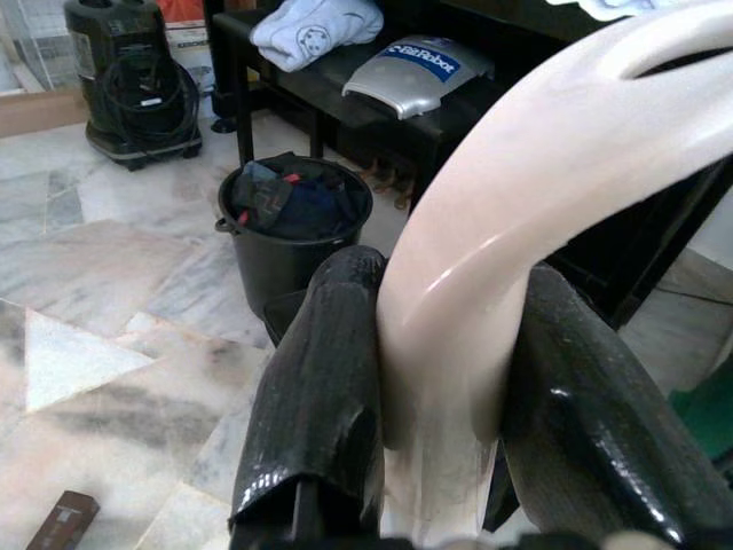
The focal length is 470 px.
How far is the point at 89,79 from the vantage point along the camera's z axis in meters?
1.259

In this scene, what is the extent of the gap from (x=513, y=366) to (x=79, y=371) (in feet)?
3.360

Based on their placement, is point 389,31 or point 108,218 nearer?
point 389,31

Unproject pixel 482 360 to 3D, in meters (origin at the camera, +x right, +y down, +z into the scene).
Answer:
(0.015, 0.013, 0.062)

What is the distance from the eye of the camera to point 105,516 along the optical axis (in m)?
0.715

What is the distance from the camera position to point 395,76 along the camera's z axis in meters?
0.786

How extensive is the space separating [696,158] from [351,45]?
985 mm

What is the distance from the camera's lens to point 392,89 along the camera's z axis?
2.504 ft

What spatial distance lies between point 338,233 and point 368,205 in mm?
82

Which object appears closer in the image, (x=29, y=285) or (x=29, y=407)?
(x=29, y=407)

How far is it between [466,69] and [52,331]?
0.964 metres

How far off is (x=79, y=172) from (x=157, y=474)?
0.985m

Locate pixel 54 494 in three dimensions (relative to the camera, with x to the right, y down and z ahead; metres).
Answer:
(-0.507, 0.370, 0.731)

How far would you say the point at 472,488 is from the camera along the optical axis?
0.084m

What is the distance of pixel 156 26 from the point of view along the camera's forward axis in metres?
1.238

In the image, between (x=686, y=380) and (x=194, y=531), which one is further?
(x=686, y=380)

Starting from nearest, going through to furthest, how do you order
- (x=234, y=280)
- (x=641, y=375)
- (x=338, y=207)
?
1. (x=641, y=375)
2. (x=338, y=207)
3. (x=234, y=280)

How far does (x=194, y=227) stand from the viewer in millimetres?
1222

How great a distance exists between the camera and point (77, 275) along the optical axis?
1060mm

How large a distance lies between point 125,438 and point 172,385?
11.8cm

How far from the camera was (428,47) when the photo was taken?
833mm

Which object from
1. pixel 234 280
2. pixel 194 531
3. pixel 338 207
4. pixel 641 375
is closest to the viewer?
pixel 641 375

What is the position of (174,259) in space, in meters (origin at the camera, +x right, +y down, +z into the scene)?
(-0.482, -0.009, 1.127)
